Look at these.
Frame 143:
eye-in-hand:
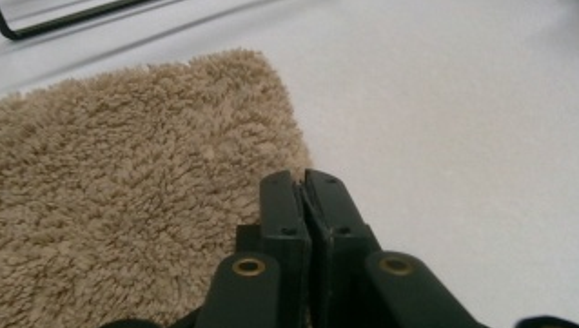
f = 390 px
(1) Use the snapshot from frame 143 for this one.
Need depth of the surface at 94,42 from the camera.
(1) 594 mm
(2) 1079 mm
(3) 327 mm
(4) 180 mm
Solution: 4
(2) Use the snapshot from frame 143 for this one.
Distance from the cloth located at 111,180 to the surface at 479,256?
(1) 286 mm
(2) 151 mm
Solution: 2
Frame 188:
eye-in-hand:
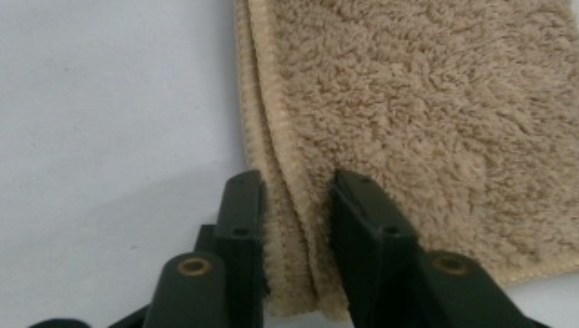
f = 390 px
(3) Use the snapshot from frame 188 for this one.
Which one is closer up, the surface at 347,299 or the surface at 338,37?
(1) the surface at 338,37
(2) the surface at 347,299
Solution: 2
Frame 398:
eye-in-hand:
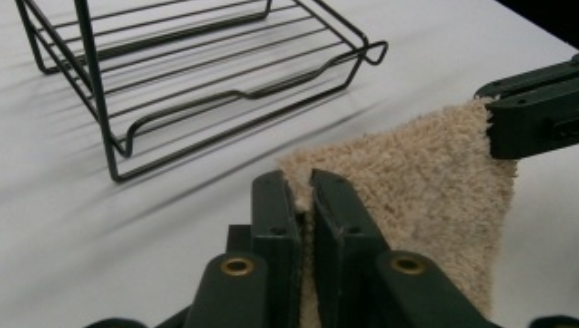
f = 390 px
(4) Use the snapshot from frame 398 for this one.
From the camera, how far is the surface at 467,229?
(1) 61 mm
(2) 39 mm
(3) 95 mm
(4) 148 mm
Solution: 4
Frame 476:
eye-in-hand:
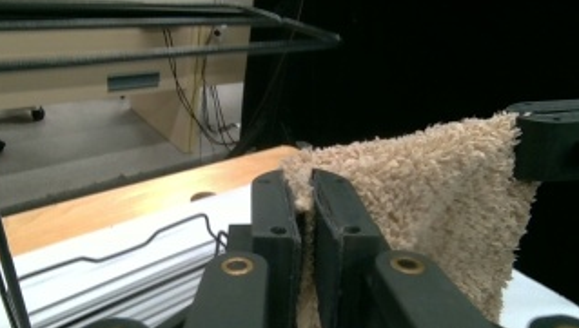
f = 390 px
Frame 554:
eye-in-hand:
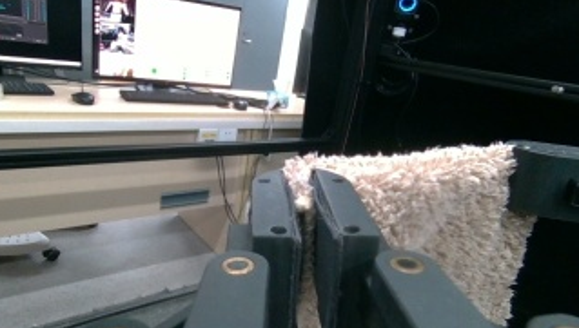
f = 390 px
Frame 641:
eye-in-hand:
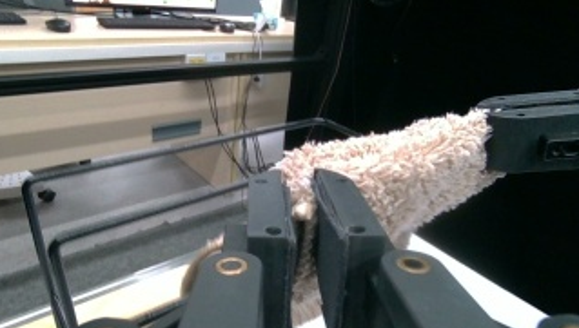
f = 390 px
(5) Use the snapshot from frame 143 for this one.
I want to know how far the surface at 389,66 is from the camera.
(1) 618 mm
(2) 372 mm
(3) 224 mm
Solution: 3
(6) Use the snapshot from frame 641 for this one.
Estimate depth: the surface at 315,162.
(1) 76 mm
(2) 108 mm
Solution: 2
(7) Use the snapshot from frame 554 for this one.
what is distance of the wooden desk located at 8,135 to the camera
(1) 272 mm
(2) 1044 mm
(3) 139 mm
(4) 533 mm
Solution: 2
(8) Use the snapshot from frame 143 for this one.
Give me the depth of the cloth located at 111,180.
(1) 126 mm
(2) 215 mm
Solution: 1
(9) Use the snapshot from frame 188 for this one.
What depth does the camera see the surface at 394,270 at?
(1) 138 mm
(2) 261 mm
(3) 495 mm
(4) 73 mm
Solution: 4
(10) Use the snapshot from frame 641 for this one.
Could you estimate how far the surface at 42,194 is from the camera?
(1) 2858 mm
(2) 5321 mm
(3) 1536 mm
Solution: 3
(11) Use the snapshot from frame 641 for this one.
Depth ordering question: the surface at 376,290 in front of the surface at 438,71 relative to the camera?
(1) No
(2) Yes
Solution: 2
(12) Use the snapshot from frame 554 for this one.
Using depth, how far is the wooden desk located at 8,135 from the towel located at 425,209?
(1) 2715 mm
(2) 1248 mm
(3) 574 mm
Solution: 2
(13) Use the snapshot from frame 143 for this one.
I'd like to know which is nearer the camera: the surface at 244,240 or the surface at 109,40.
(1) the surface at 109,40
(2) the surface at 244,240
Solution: 2
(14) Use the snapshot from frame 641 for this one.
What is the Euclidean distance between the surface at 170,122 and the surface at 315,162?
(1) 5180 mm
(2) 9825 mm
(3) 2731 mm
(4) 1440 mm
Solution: 4
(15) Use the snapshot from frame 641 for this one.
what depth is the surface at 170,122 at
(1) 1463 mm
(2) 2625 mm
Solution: 1
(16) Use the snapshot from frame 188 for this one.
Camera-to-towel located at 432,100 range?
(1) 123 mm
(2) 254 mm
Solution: 1
